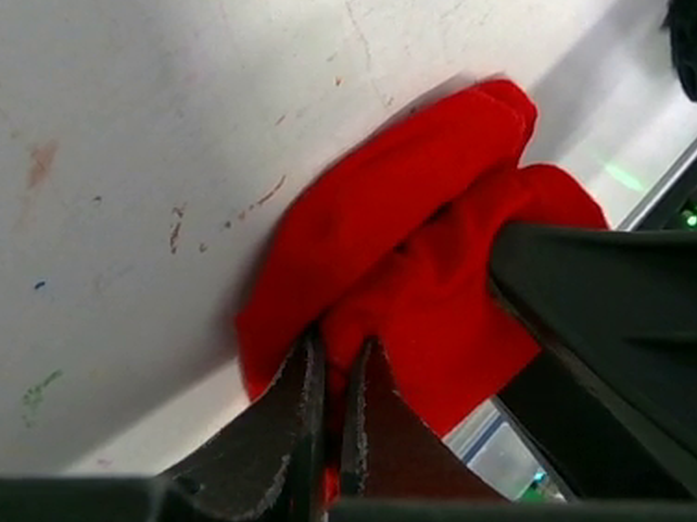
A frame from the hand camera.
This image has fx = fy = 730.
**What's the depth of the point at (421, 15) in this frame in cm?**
12.4 cm

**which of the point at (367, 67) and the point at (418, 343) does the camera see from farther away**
The point at (418, 343)

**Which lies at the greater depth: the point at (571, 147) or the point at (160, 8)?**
The point at (571, 147)

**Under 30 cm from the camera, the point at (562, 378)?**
Yes

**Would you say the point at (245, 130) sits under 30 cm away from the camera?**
Yes

